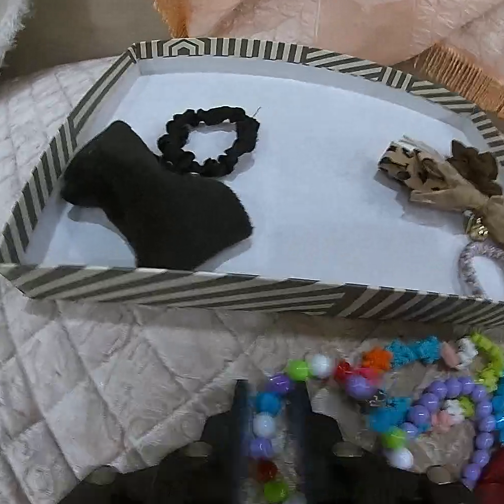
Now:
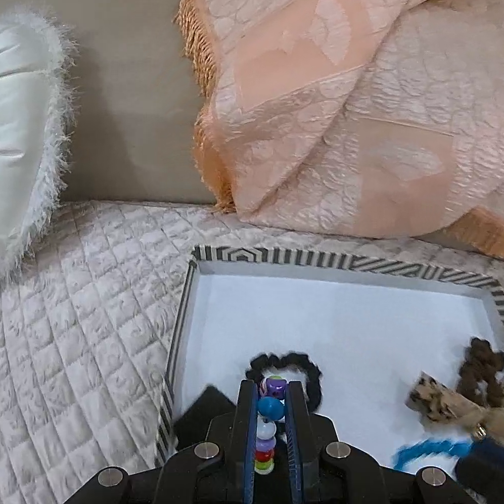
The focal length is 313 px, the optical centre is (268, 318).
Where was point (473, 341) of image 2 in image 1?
[454, 143]
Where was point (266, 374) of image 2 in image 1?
[192, 131]
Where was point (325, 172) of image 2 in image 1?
[282, 3]
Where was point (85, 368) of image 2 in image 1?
[3, 166]
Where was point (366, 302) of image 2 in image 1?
[323, 94]
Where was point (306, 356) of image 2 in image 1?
[240, 110]
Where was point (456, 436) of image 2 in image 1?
[446, 230]
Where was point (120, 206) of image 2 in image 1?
[77, 62]
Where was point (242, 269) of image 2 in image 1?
[184, 65]
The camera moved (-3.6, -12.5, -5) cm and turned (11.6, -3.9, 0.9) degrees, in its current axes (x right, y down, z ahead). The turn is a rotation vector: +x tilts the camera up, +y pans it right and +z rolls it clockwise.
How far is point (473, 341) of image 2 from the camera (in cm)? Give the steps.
Match in image 1: (454, 143)
Lens distortion: too large to triangulate
Estimated depth ≈ 25.3 cm
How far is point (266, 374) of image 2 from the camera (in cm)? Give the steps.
Match in image 1: (192, 131)
Lens distortion: too large to triangulate
Estimated depth ≈ 24.3 cm
